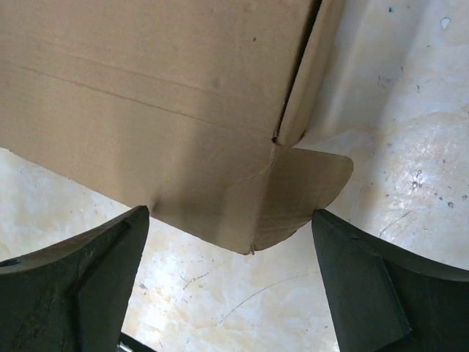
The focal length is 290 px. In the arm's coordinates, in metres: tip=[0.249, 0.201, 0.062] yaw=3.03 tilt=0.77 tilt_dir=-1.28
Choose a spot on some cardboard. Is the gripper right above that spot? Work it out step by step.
Cardboard: pixel (157, 103)
Spot straight below the gripper: (227, 217)
Gap right in the picture ≈ -0.030 m
Gap up in the picture ≈ 0.057 m
Picture right, in the arm's axes = (cos(yaw), sin(yaw)) = (cos(3.03), sin(3.03)) = (-0.994, 0.111)
Picture up, in the arm's axes = (-sin(yaw), cos(yaw)) = (-0.111, -0.994)
Move = gap right × picture right + gap up × picture up = -0.030 × (-0.994, 0.111) + 0.057 × (-0.111, -0.994) = (0.023, -0.060) m
New position = tip + move = (0.249, 0.201) + (0.023, -0.060) = (0.272, 0.141) m
Length of the move = √(0.023² + (-0.060)²) = 0.064 m
Lined up (within 0.02 m)? 0.064 ≥ 0.02, so no
